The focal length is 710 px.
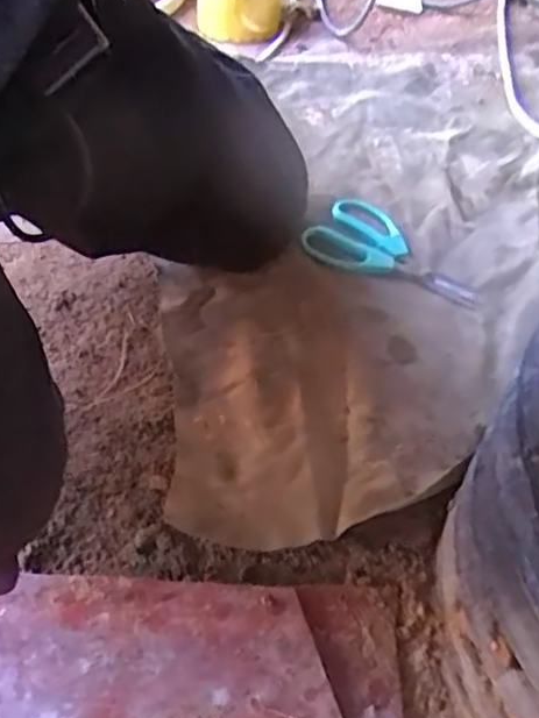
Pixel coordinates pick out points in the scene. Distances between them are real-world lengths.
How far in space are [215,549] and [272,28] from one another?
759 millimetres

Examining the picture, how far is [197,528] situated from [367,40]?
0.761m

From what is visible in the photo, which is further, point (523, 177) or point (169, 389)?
point (523, 177)

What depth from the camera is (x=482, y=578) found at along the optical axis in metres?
0.379

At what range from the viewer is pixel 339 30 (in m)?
1.008

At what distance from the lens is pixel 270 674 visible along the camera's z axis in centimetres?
43.3

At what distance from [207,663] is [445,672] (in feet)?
0.498

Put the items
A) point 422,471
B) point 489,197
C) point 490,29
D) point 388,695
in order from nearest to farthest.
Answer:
point 388,695
point 422,471
point 489,197
point 490,29

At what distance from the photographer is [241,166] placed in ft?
1.977

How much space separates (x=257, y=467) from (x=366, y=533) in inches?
3.81

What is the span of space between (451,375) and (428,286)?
11.2 cm

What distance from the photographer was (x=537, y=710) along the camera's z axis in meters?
0.349

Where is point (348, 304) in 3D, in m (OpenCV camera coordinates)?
(0.073, -0.049, 0.669)

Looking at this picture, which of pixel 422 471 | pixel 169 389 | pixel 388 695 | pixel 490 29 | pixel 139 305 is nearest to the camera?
pixel 388 695

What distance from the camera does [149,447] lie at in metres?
0.571

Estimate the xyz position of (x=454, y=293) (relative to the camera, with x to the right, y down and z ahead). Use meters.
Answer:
(0.177, -0.061, 0.702)

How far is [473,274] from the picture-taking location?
2.342 feet

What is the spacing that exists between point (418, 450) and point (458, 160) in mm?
400

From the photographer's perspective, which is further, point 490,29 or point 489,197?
point 490,29

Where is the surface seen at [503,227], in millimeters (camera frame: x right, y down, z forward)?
(239, -133, 762)

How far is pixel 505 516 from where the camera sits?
349 mm

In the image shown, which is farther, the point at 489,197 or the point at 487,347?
the point at 489,197

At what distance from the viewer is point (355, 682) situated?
0.435m
